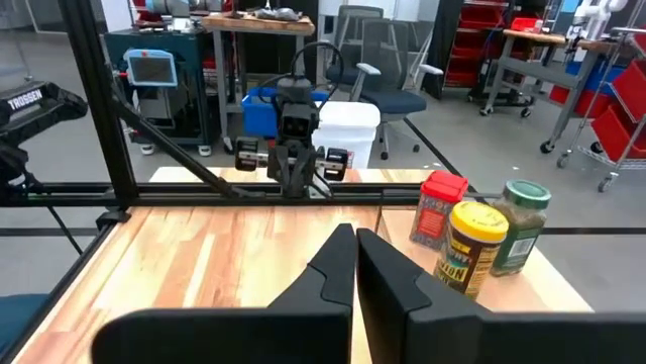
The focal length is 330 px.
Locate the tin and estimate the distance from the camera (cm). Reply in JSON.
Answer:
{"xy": [438, 206], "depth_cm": 38.6}

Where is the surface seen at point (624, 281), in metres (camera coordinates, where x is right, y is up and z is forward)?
(1.558, -0.501, 1.680)

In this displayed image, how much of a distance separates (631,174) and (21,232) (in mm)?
4407

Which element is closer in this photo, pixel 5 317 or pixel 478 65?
pixel 5 317

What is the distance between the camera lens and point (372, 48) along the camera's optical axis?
3.06 meters

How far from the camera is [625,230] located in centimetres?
206.9

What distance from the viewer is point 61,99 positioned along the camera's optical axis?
0.80 m

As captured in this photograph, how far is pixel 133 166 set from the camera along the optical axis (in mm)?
2414

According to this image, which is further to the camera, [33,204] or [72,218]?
[72,218]

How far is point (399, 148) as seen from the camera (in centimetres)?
301.9

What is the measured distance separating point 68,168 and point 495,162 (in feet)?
11.21

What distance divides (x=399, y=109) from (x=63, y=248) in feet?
7.86

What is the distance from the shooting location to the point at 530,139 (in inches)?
134.72

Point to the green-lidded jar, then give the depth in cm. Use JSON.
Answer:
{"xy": [520, 224], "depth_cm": 34.4}

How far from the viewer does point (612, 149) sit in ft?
8.18

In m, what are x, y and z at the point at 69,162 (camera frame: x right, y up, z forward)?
(-1.909, 0.169, 2.414)

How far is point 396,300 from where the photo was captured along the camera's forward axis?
64 mm

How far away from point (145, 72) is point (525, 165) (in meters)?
3.13

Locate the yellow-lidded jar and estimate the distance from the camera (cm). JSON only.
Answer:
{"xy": [472, 246], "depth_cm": 28.6}

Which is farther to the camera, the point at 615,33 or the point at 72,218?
the point at 615,33
